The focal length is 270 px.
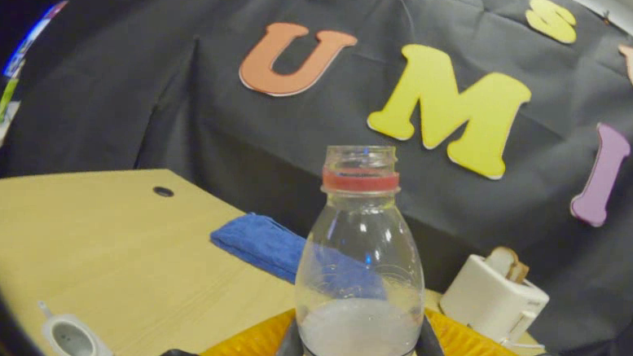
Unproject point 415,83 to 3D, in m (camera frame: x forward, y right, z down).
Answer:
(0.622, 0.250, -0.292)

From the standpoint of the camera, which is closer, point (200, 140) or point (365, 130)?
point (365, 130)

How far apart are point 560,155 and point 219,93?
1.079 meters

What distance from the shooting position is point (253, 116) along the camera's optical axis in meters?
0.779

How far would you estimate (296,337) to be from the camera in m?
0.106

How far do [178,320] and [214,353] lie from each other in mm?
196

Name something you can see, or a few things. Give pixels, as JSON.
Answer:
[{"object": "upright water bottle", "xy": [359, 279]}]

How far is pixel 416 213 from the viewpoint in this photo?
58.7cm

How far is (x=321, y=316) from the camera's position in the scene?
0.318ft

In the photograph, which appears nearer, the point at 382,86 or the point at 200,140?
the point at 382,86

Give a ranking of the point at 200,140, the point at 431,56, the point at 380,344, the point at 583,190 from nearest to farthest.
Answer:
the point at 380,344 → the point at 583,190 → the point at 431,56 → the point at 200,140

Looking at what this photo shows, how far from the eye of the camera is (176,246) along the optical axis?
0.382 metres

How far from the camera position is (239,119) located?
0.796m

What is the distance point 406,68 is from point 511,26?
1.437ft

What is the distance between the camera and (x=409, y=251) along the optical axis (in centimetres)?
10.2

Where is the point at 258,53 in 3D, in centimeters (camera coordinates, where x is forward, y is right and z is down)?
(82.6, -22.6, -50.3)

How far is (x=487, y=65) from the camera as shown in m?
0.553

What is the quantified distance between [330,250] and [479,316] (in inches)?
17.48
